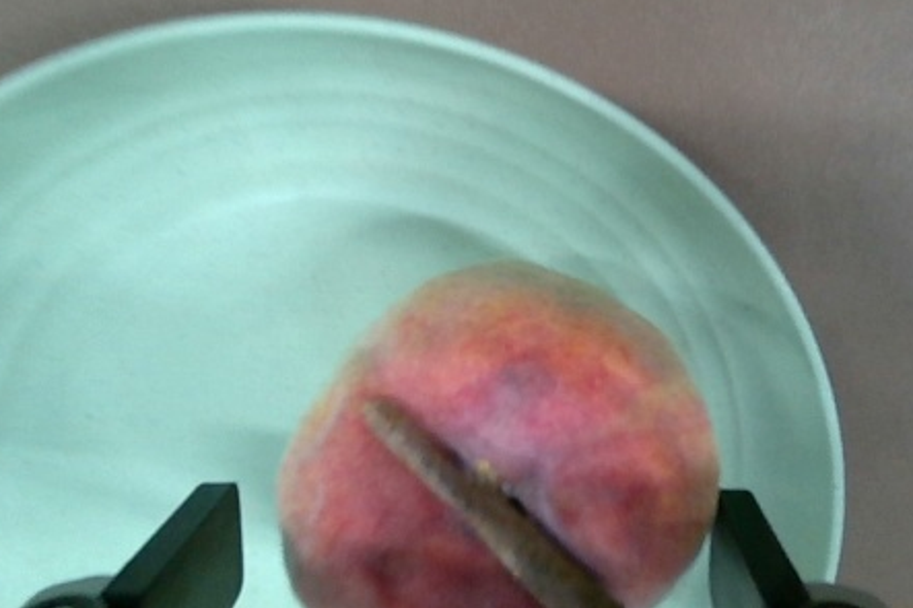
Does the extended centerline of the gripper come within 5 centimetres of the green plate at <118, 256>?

No.

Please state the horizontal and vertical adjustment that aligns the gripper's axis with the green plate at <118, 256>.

7.8 centimetres to the left, 5.0 centimetres up.

